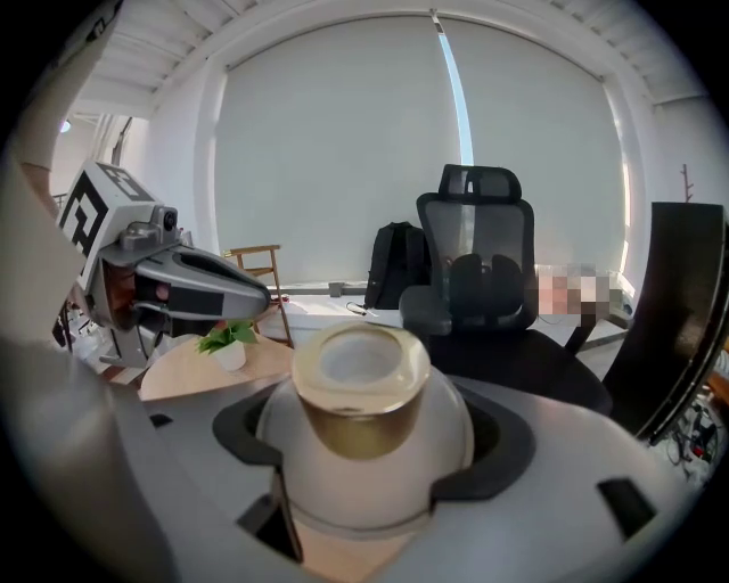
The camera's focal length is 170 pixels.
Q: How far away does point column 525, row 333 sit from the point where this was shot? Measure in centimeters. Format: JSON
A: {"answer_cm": 54.0}
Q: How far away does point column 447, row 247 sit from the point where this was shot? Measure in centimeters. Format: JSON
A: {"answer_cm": 65.6}
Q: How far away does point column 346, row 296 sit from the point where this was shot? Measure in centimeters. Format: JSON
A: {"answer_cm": 122.1}
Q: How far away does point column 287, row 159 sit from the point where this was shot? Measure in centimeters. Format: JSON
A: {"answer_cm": 88.3}
